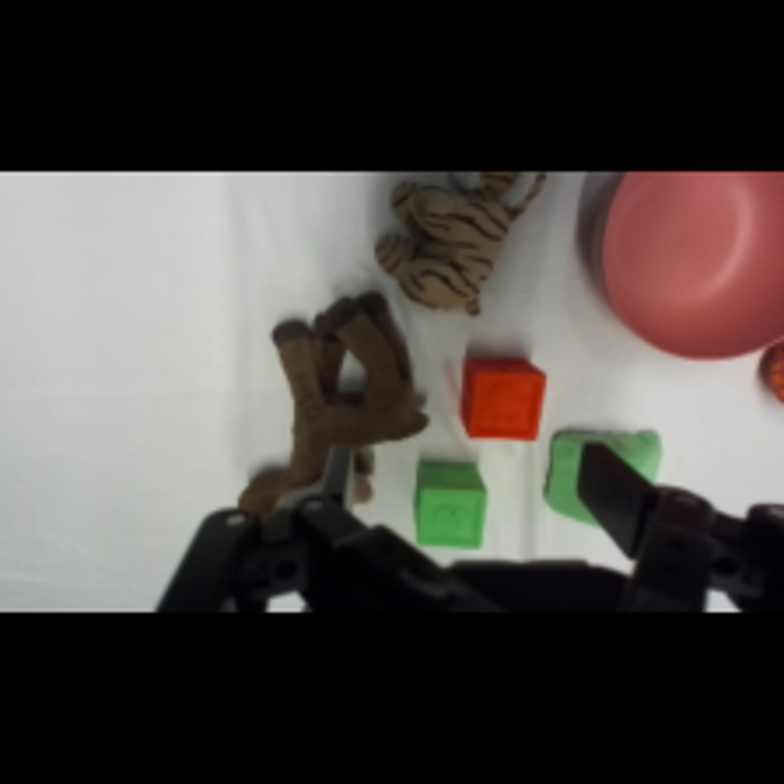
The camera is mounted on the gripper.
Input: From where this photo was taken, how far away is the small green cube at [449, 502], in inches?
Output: 14.3 in
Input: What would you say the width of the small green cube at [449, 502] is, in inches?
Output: 2.4 in
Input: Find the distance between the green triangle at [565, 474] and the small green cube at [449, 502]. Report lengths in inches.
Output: 4.4 in
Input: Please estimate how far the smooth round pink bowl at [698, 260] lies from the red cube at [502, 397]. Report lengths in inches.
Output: 7.8 in
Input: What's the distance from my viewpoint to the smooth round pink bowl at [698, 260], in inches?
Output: 13.6 in
